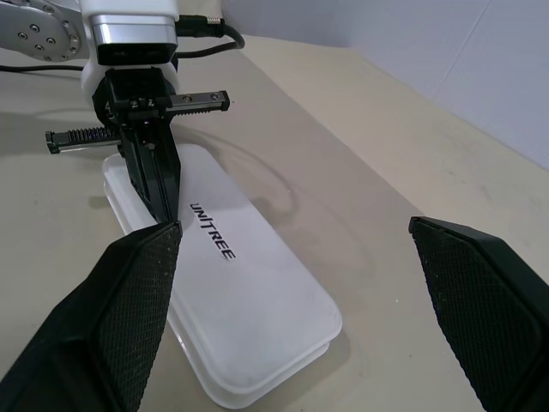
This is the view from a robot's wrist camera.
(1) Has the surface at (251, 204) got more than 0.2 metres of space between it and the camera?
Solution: yes
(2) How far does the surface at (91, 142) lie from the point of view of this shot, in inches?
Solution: about 9.1 inches
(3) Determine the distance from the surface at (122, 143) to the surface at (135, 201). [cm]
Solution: about 3.9 centimetres
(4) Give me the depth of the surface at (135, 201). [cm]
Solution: about 22.5 centimetres
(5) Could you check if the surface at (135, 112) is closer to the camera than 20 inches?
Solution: yes
